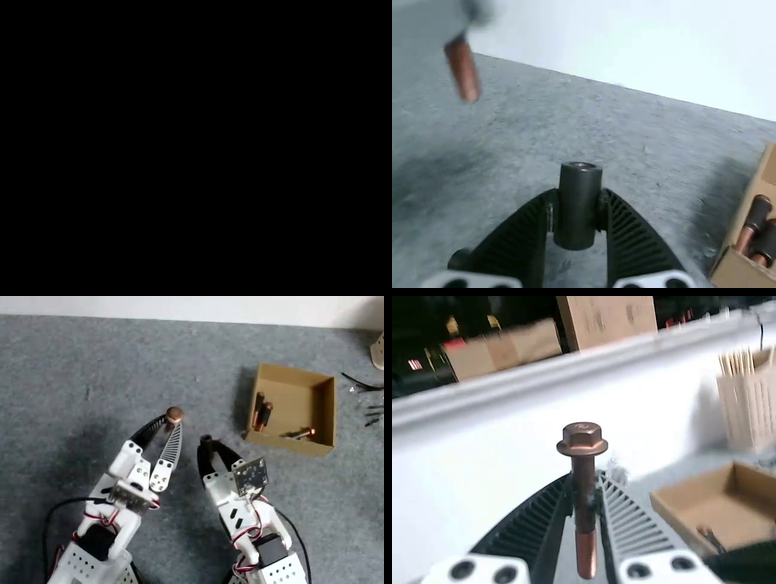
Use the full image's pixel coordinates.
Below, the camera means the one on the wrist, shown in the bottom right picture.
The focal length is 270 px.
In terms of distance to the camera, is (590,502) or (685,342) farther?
(685,342)

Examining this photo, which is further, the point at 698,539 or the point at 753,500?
the point at 753,500

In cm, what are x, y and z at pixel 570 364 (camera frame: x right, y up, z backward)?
(-2.2, 12.9, -45.5)

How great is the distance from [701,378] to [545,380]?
0.372 metres

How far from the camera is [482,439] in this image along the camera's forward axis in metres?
0.445

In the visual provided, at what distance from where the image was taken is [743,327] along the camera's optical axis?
2.068ft

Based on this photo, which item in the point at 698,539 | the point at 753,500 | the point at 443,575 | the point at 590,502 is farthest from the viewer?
the point at 753,500

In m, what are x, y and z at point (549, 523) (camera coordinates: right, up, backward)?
(-0.012, -0.029, -0.096)

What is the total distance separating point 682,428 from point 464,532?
0.488 meters

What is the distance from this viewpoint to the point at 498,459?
18.11 inches

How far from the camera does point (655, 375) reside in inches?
22.19

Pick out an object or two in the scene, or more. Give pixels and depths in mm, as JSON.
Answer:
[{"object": "copper bolt", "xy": [582, 487], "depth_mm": 121}]

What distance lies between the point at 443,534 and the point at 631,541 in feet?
1.468

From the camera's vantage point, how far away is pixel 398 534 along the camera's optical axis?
1.362ft

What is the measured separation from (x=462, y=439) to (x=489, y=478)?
0.078 m

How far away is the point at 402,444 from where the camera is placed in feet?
1.319

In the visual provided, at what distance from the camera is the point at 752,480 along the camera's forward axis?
381 millimetres

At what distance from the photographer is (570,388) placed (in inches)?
19.39
